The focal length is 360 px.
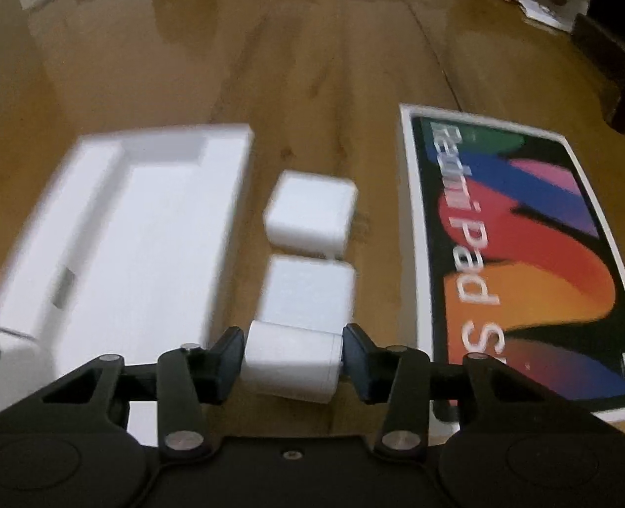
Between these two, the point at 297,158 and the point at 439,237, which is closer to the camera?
the point at 439,237

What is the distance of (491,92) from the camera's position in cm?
38.9

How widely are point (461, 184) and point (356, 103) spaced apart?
17.3 cm

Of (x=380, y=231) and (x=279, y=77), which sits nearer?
(x=380, y=231)

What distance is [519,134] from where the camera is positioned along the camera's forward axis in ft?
0.89

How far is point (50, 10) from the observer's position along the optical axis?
837mm

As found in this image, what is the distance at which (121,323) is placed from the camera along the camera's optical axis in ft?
0.70

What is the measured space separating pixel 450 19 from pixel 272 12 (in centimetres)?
32.9

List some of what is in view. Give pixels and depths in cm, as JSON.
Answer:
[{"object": "open white tray box", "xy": [123, 244], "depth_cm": 25.0}, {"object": "white charger", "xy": [311, 216], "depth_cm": 23.1}, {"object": "small white box", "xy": [304, 297], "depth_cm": 20.1}, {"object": "colourful Redmi Pad lid", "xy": [518, 253], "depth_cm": 20.0}]

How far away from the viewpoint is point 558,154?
25.9 cm

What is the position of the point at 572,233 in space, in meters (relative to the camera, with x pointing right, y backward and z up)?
(0.182, -0.210, 0.014)

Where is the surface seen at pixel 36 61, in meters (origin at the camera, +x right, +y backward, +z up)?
(-0.495, -0.459, 0.353)

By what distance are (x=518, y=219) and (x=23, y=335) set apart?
332 millimetres

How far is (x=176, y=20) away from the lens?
21.66 inches

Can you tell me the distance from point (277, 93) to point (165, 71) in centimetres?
17.5

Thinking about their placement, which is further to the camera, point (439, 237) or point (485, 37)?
point (485, 37)

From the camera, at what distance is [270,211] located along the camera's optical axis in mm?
235

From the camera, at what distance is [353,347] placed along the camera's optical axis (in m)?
0.12
